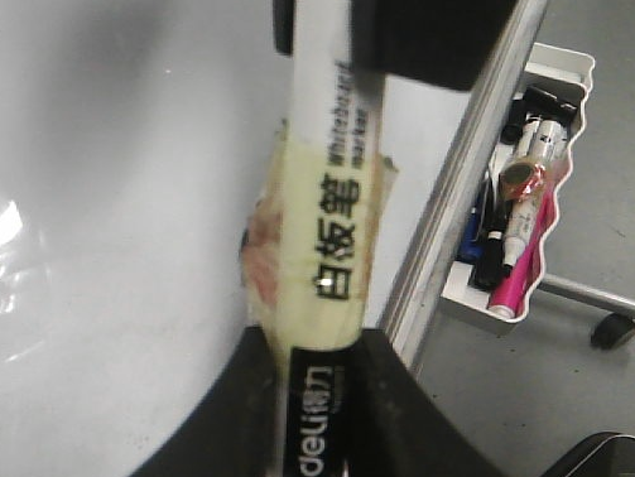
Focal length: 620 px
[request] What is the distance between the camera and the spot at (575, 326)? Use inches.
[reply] Looks like 40.4 inches.
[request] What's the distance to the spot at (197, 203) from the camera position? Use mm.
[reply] Estimated at 167 millimetres.
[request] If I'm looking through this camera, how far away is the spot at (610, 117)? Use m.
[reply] Around 1.187 metres.
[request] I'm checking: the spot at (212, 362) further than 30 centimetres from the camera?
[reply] No.
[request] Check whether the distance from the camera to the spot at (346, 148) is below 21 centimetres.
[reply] Yes.
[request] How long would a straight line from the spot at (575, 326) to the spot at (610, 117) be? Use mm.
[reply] About 429 millimetres, straight-line.
